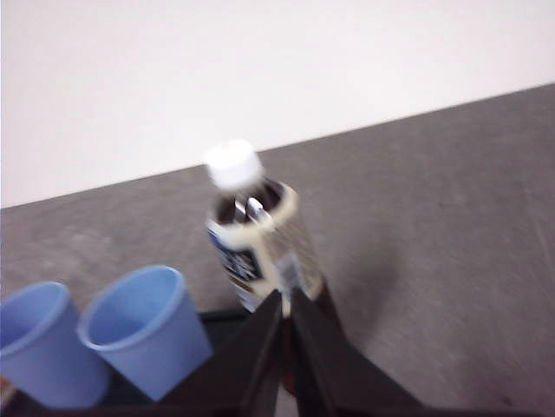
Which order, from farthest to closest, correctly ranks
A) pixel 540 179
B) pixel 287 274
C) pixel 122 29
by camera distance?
pixel 122 29 > pixel 540 179 > pixel 287 274

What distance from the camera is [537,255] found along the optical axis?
369 millimetres

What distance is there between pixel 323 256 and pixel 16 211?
770 mm

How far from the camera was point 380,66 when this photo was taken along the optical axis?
26.01 inches

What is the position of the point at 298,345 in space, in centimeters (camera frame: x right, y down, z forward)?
(0.4, 3.5, 9.9)

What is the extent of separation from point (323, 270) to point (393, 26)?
1.394 ft

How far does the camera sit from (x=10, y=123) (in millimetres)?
794

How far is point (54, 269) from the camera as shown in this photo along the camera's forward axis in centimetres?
61.1

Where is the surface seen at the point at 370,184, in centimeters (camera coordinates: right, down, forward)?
(12.3, -3.2, 55.4)

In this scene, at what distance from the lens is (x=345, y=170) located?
60.9cm

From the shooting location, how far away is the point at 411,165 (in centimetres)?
56.6

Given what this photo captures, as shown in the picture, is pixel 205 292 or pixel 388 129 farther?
pixel 388 129

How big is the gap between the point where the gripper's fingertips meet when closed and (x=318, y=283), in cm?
12.4

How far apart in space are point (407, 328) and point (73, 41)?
0.711 metres

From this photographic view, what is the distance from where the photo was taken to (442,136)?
1.998ft

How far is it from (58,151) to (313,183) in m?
0.565

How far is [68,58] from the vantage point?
707mm

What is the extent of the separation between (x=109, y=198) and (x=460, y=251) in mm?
657

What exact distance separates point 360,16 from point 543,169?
35.3 cm

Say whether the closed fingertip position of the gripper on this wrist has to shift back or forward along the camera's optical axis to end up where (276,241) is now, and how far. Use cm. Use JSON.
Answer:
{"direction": "forward", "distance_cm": 9.4}

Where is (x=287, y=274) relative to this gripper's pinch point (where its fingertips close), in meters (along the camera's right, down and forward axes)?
(0.001, 0.009, 0.104)

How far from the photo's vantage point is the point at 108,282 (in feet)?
1.764

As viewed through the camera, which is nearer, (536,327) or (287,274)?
(287,274)

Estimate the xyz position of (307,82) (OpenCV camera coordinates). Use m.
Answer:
(0.040, -0.220, 0.688)

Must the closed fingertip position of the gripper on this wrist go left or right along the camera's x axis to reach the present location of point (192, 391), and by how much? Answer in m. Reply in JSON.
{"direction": "left", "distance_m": 0.017}

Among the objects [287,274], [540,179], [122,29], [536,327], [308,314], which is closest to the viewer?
[308,314]

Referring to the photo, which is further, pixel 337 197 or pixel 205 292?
pixel 337 197
